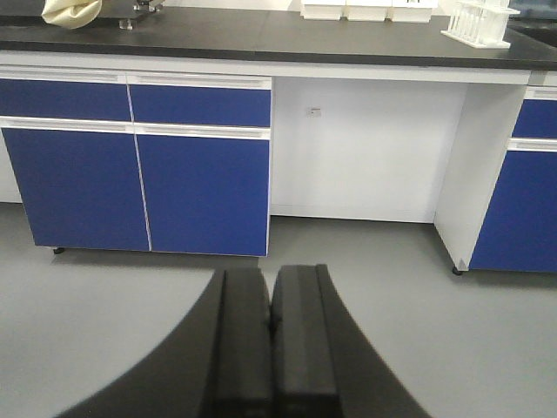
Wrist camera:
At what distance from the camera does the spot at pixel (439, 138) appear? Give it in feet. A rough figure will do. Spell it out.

five feet

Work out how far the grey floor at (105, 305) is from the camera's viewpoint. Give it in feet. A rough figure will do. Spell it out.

four feet

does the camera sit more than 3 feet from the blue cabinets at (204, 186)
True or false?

true

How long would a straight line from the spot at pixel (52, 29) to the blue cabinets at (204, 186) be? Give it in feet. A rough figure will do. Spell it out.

two feet

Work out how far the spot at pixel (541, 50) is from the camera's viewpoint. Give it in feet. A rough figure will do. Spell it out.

four feet

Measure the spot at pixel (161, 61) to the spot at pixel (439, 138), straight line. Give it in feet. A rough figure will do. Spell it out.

three feet

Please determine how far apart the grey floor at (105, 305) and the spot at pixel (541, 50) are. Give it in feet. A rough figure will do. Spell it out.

five feet

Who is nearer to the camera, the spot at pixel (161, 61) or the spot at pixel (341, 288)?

the spot at pixel (161, 61)

